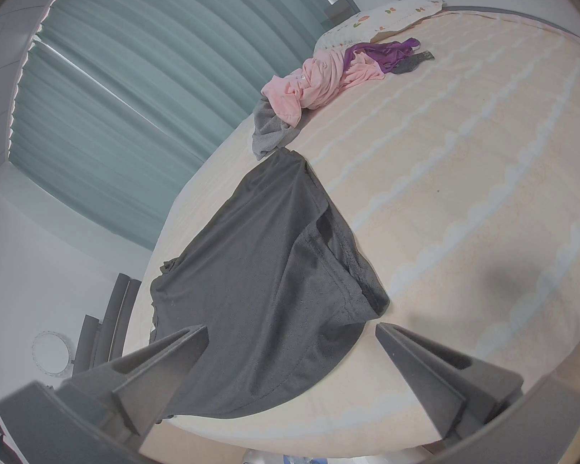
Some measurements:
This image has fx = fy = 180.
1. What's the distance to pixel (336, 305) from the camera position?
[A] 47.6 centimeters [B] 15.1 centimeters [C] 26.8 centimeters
[B] 15.1 centimeters
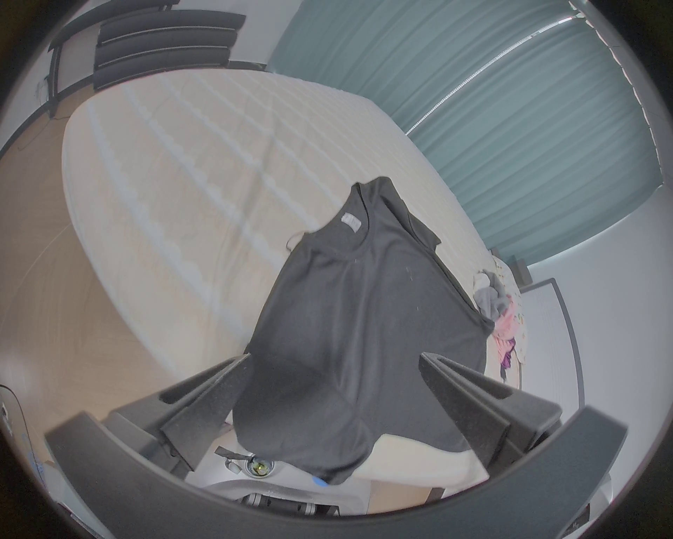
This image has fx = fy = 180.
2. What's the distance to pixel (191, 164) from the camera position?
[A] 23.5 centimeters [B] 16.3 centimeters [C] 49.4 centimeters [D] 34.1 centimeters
[B] 16.3 centimeters
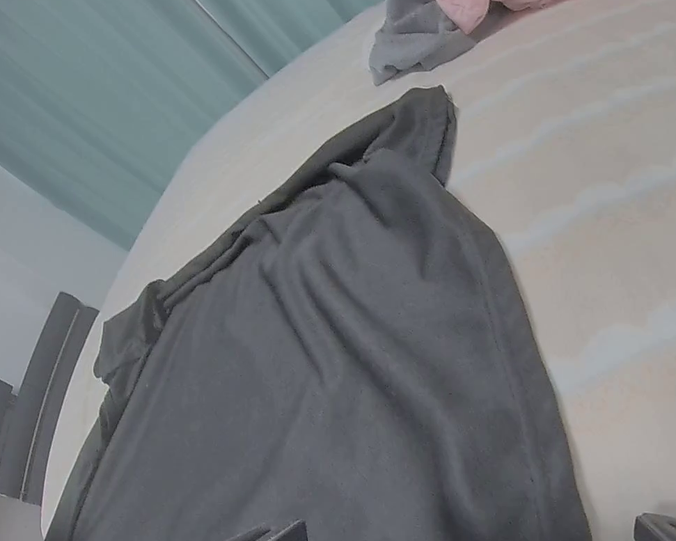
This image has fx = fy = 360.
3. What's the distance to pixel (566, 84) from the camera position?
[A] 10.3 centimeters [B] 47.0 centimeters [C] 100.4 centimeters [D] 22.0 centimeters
[D] 22.0 centimeters
